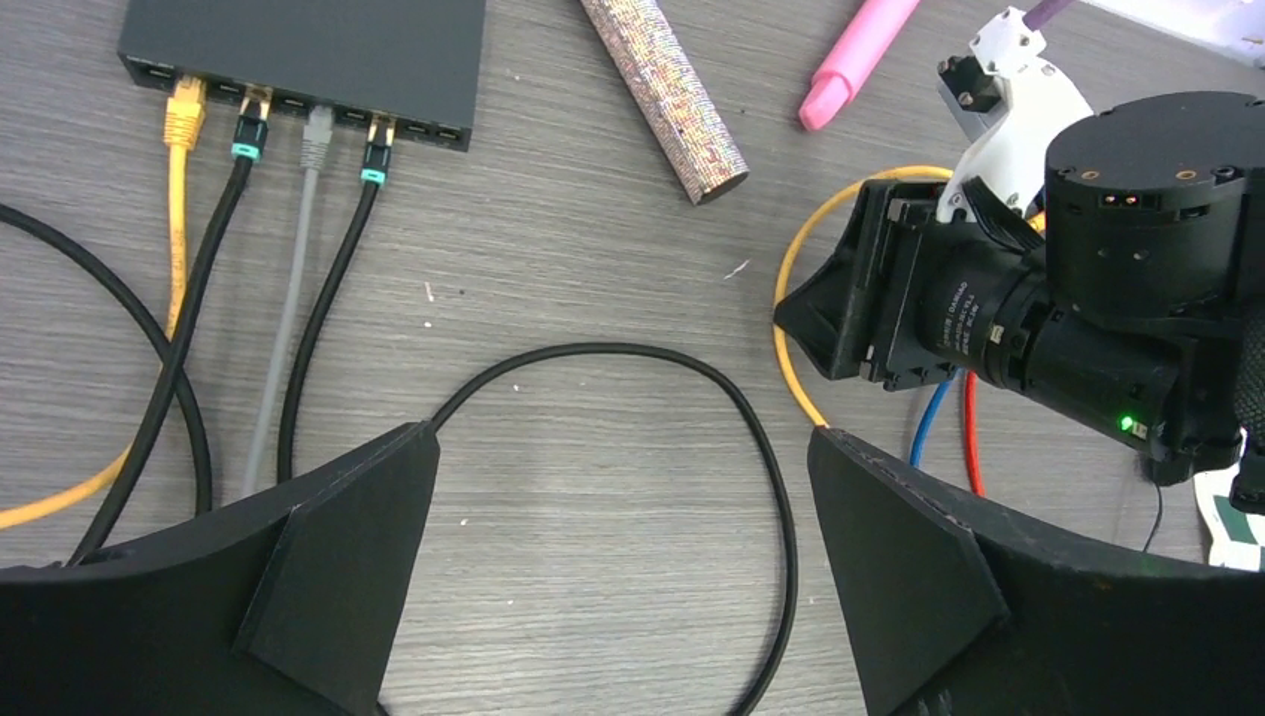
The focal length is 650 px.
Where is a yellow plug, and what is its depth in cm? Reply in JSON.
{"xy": [187, 103], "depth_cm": 30.1}
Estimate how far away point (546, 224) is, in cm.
36.9
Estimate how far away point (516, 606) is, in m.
0.32
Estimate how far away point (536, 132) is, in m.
0.38
